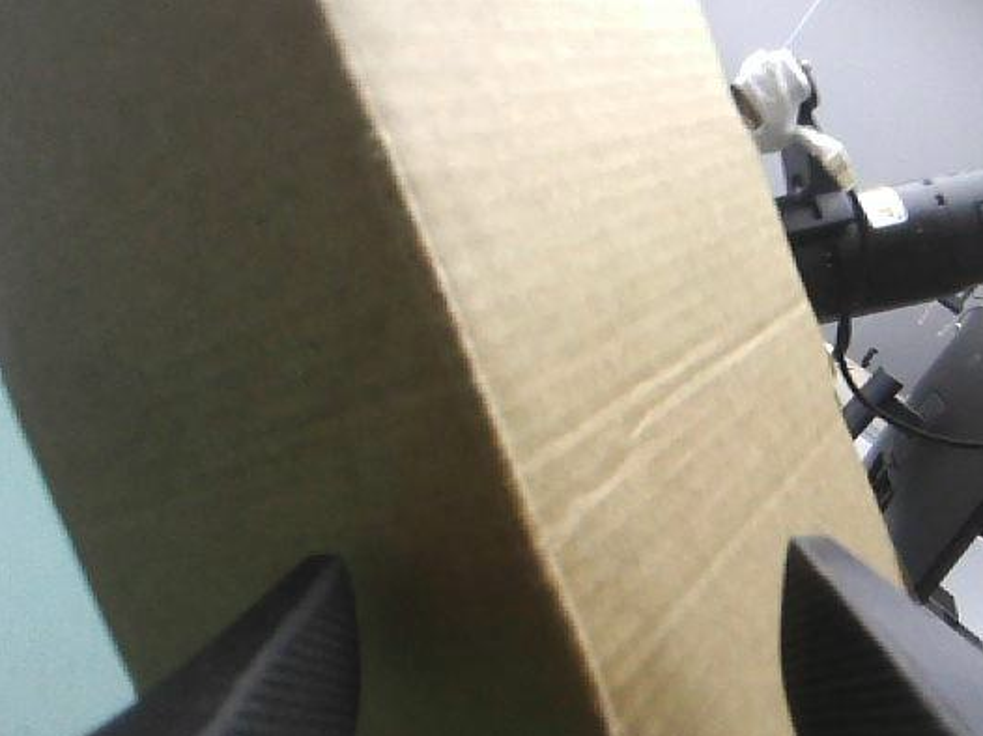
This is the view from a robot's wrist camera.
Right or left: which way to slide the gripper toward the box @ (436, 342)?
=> Left.
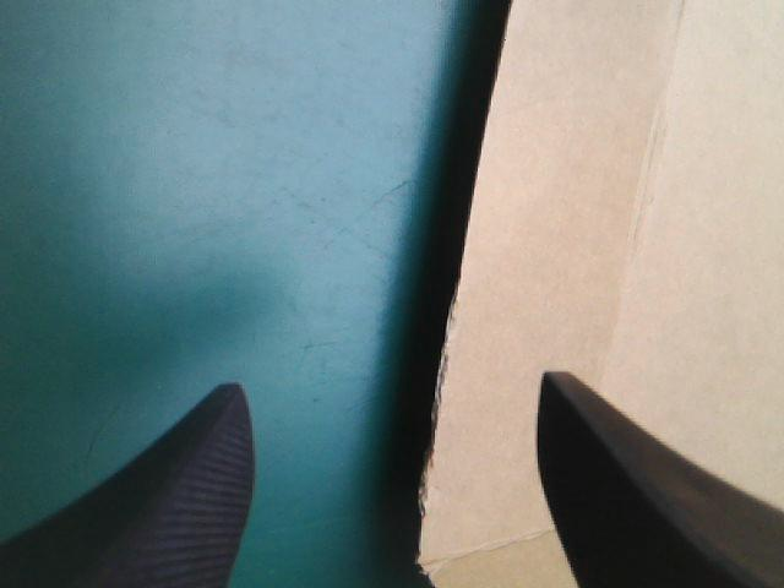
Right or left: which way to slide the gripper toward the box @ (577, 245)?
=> Right.
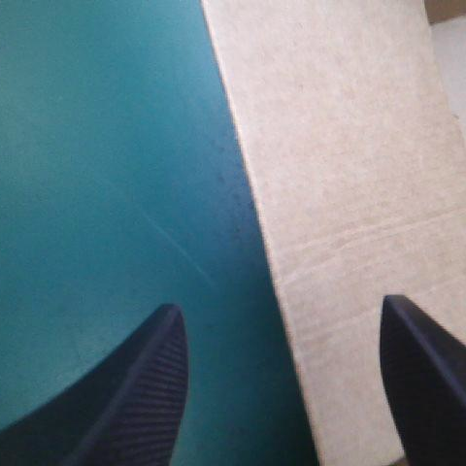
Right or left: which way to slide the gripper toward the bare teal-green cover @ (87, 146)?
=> Left.
